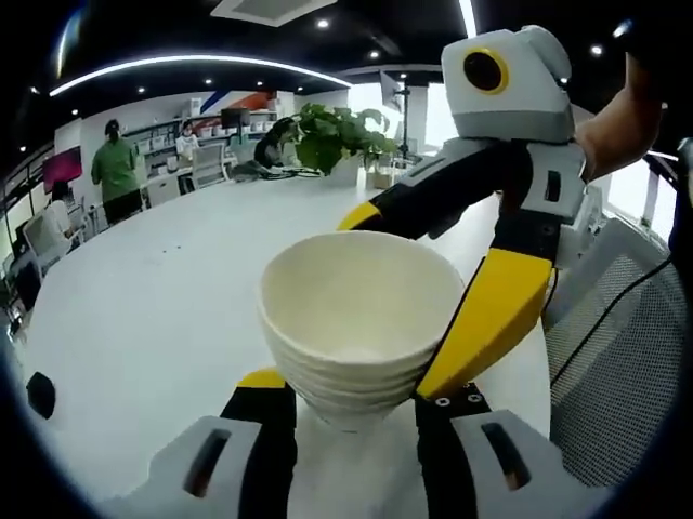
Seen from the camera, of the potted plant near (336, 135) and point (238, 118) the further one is point (238, 118).
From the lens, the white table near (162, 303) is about 22.5 cm away.
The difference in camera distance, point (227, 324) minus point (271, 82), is -426.9 cm.
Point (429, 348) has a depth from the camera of 6.1 cm.
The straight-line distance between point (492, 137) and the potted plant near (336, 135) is 60.0 cm.
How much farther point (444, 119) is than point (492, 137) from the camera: 424.1 cm.
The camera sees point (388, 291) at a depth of 10.4 cm.
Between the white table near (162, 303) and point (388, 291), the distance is 29.8 cm.
